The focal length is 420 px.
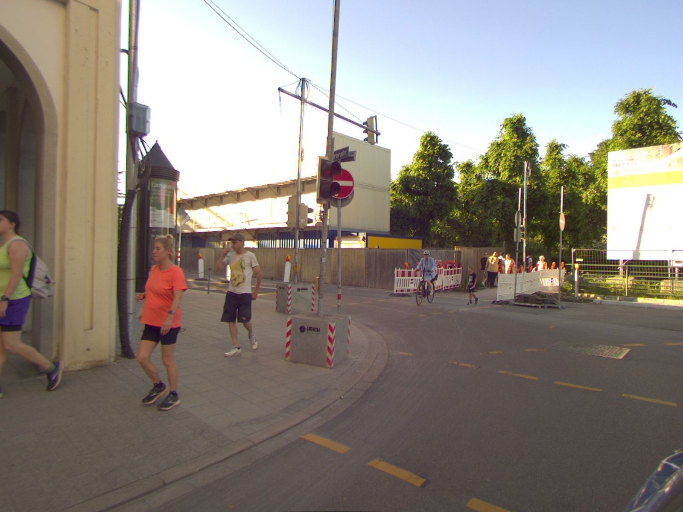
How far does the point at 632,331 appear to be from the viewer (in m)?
9.15

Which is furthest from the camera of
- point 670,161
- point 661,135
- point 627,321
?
point 661,135

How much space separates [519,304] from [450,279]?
6.05 m

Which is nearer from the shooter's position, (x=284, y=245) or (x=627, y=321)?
(x=627, y=321)

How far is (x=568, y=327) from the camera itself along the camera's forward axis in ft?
30.8

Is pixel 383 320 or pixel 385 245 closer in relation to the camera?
pixel 383 320

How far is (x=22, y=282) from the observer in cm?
393

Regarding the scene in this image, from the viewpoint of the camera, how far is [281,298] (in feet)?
36.5

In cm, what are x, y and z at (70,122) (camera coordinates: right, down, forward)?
(-310, -147, 479)

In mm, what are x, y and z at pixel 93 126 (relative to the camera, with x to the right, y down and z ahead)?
(-2964, -1486, 5010)

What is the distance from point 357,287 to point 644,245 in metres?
12.9

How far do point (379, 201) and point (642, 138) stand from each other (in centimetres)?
1475

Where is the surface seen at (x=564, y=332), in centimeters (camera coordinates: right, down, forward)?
(455, 149, 874)

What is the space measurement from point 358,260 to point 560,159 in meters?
19.3

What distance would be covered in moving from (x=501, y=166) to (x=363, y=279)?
1147 centimetres

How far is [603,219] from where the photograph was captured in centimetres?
2324

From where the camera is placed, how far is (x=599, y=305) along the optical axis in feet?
49.4

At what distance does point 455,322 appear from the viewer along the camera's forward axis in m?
9.76

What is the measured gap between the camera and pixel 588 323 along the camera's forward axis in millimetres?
10171

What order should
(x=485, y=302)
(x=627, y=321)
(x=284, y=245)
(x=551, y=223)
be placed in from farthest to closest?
(x=551, y=223), (x=284, y=245), (x=485, y=302), (x=627, y=321)

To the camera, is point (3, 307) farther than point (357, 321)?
No

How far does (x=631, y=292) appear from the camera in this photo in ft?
56.8

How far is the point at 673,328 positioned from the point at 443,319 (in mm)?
5176
